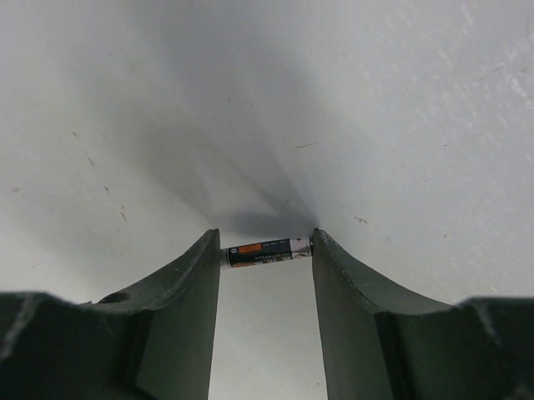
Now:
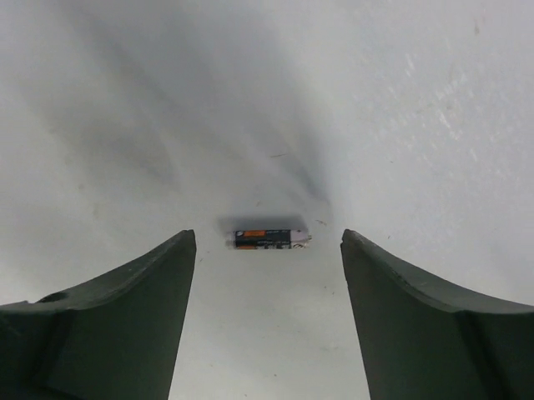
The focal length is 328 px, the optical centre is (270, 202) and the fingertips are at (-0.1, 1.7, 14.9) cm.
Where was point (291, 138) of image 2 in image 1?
[320, 125]
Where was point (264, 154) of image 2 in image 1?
[289, 145]
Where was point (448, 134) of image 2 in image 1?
[523, 105]
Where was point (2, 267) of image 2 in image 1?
[46, 269]
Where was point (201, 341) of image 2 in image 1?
[238, 345]
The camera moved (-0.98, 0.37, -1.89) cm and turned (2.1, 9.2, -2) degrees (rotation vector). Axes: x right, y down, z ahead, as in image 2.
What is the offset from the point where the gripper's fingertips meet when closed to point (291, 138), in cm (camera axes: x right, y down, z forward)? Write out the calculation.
In image 1: (320, 125)
Lens distortion: small
Corrected for the turn = (320, 125) rotated by (-2.1, -9.2, 2) degrees = (269, 139)
Disparity in x = 269 - 291 = -22 px
Pixels from centre = 269 - 270 = -1 px
Depth = (focal length * move right - pixels from centre * move ahead) / disparity = (328 * (-0.98) - (-1) * (-1.89)) / (-22) = (-321.44 - 1.89) / (-22) = -323.33 / (-22) = 14.7 cm
Right of the camera = (x - centre x) * depth / focal length = (291 - 270) * 14.7 / 328 = 0.9 cm
Down from the camera = (y - centre y) * depth / focal length = (138 - 202) * 14.7 / 328 = -2.9 cm
From the fingertips = (right, down, depth) - fingertips = (0.9, -2.9, 14.7) - (-0.1, 1.7, 14.9) = (1.0, -4.6, -0.2) cm
Between the fingers? no
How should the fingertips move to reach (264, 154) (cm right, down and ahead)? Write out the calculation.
In image 1: (289, 145)
Lens distortion: small
Corrected for the turn = (289, 145) rotated by (-2.1, -9.2, 2) degrees = (238, 157)
Disparity in x = 238 - 264 = -26 px
Pixels from centre = 238 - 270 = -32 px
Depth = (focal length * move right - pixels from centre * move ahead) / disparity = (328 * (-0.98) - (-32) * (-1.89)) / (-26) = (-321.44 - 60.48) / (-26) = -381.92 / (-26) = 14.7 cm
Right of the camera = (x - centre x) * depth / focal length = (264 - 270) * 14.7 / 328 = -0.3 cm
Down from the camera = (y - centre y) * depth / focal length = (154 - 202) * 14.7 / 328 = -2.2 cm
From the fingertips = (right, down, depth) - fingertips = (-0.3, -2.2, 14.7) - (-0.1, 1.7, 14.9) = (-0.2, -3.9, -0.2) cm
Between the fingers? no
